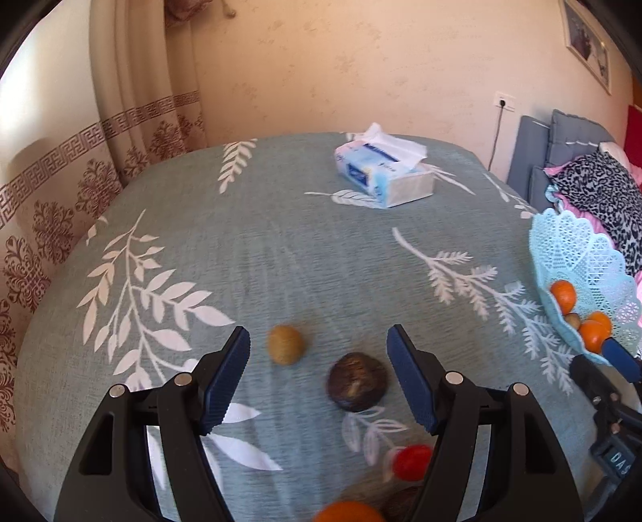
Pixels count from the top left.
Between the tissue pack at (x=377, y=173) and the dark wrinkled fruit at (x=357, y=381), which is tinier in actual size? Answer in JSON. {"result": "dark wrinkled fruit"}
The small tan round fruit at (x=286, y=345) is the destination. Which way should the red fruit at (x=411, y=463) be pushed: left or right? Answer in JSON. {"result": "left"}
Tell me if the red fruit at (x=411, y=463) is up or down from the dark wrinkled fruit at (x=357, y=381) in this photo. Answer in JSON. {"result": "down"}
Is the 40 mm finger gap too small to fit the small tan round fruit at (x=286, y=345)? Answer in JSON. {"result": false}
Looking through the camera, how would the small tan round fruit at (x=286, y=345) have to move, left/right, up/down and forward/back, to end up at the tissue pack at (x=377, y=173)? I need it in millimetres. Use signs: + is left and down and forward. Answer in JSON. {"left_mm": -94, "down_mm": -166, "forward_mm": 124}
